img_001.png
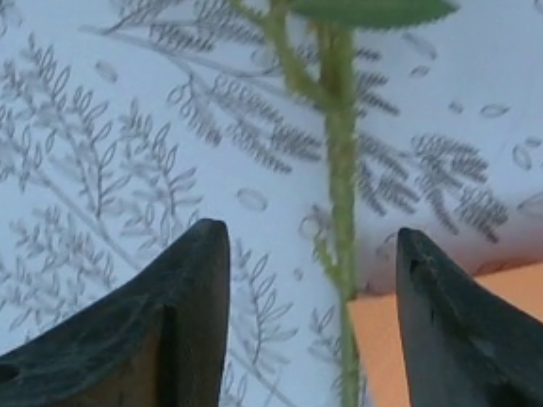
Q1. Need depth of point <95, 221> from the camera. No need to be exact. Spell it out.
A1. twenty centimetres

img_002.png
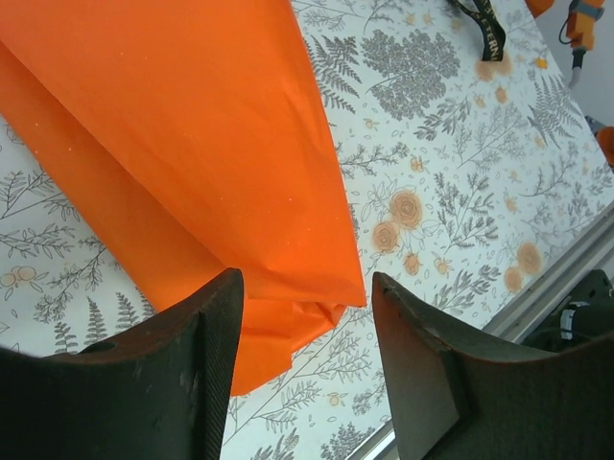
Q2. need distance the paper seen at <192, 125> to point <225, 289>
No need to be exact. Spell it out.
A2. seventeen centimetres

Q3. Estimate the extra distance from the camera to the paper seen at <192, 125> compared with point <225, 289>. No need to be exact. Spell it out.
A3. thirteen centimetres

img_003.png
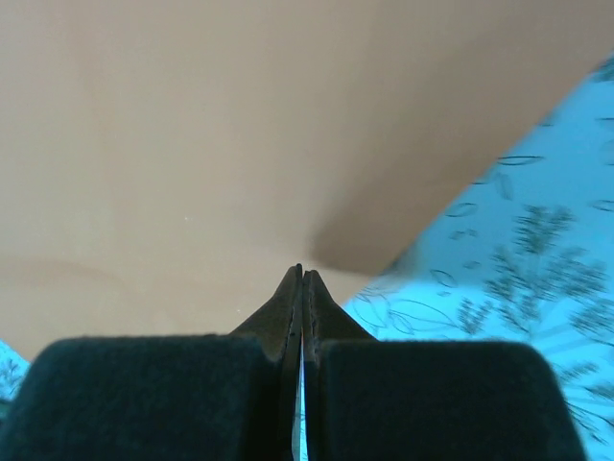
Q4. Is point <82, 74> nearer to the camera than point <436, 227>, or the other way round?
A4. point <436, 227>

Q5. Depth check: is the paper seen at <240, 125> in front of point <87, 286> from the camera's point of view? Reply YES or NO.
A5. YES

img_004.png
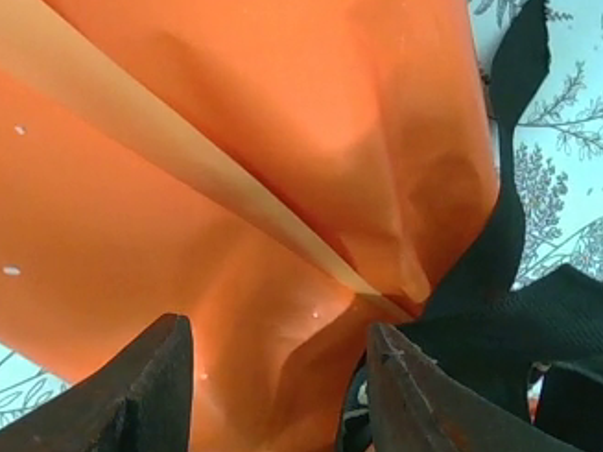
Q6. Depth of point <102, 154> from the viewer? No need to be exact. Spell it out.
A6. fifteen centimetres

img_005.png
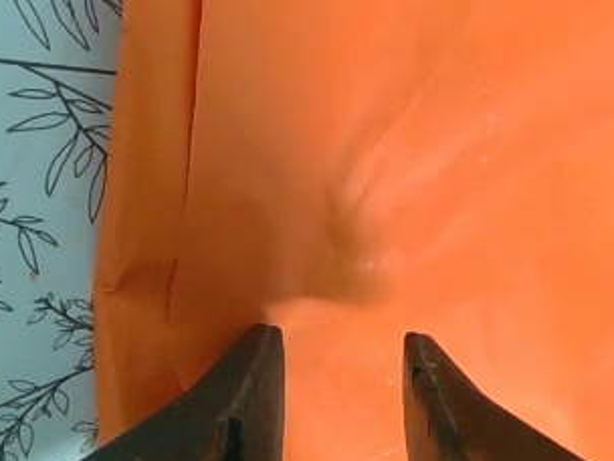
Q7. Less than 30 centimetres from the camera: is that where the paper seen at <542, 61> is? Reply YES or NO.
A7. YES

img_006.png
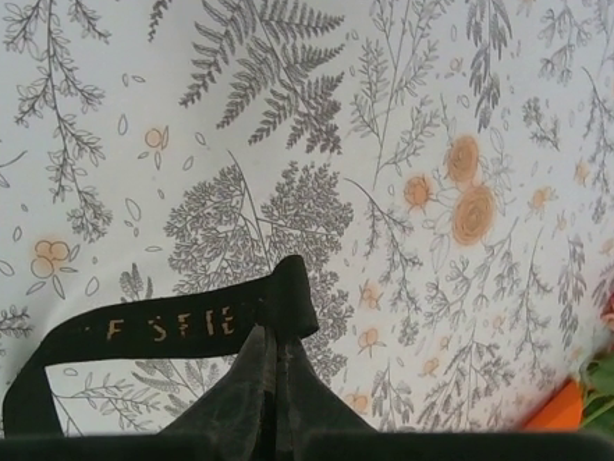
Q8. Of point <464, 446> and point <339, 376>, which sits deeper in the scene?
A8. point <339, 376>

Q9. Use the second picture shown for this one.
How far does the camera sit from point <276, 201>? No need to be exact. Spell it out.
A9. twenty-seven centimetres

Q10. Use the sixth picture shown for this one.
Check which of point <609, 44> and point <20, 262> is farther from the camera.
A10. point <609, 44>

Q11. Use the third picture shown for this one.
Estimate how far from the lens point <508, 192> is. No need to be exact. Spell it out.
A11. twelve centimetres

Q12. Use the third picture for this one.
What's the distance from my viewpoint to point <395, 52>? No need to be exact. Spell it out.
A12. twelve centimetres

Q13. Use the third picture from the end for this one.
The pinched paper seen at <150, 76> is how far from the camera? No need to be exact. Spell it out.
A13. sixteen centimetres

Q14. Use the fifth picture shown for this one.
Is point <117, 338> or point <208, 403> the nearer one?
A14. point <208, 403>

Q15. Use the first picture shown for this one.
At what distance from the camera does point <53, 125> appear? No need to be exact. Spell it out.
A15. eighteen centimetres

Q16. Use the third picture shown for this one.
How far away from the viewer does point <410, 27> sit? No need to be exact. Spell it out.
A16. eleven centimetres

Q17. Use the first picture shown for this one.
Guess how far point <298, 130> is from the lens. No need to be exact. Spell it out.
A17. eighteen centimetres

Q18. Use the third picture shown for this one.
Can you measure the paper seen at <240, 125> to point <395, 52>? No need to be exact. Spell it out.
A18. six centimetres

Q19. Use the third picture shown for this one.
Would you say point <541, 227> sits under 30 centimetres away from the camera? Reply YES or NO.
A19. YES

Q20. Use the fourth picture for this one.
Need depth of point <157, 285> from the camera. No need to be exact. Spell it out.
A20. sixteen centimetres

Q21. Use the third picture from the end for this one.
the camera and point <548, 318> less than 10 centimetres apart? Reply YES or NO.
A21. NO

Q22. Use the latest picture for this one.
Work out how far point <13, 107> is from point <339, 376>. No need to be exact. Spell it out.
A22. twenty-three centimetres

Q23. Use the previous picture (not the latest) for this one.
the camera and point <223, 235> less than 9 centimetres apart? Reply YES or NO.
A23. NO

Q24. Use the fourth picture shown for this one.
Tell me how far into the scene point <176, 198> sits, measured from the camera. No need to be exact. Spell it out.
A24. sixteen centimetres

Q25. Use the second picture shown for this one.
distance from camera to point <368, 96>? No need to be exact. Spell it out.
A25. thirty-nine centimetres

